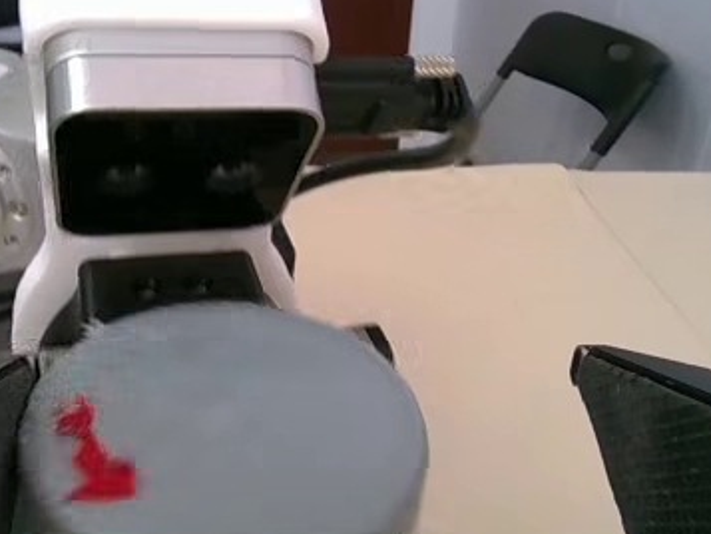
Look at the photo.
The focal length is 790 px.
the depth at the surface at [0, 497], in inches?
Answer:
It's 3 in away.
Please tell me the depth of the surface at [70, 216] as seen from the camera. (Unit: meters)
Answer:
It's 0.13 m away.
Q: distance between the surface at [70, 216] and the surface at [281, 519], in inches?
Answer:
Close to 3 in.
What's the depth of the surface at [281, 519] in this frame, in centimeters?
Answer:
About 7 cm.
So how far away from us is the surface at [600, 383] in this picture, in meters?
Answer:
The camera is 0.10 m from the surface at [600, 383].
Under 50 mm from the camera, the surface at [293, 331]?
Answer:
No
